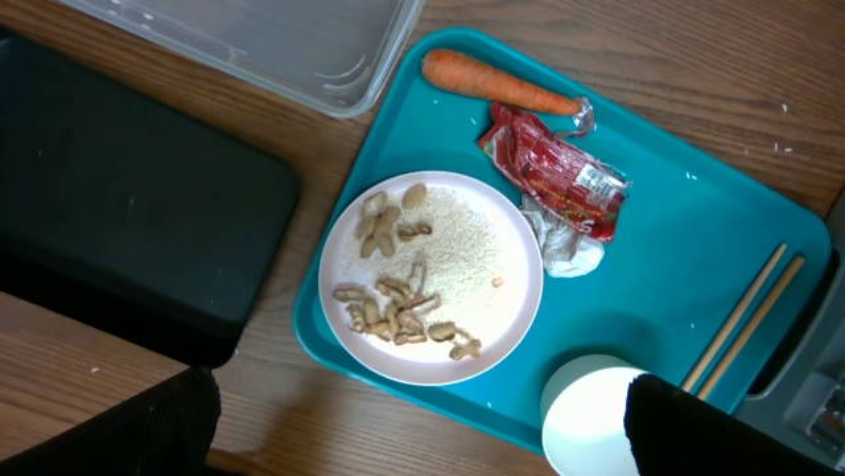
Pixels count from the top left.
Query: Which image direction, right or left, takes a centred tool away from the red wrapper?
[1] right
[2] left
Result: 2
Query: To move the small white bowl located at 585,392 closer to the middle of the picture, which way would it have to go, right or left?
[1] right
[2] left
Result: 2
